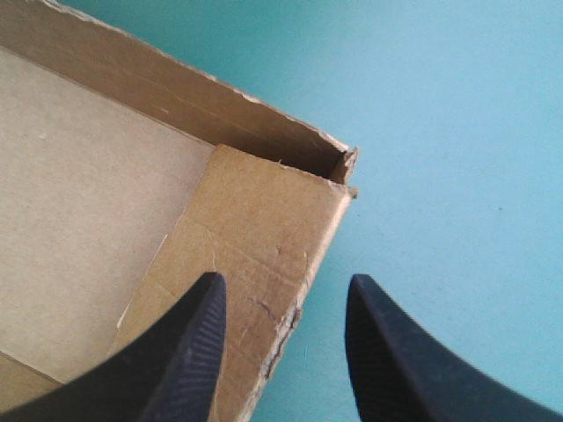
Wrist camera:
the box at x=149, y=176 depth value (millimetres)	283
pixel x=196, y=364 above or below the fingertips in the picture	below
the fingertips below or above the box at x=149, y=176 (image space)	below
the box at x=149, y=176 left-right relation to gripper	left
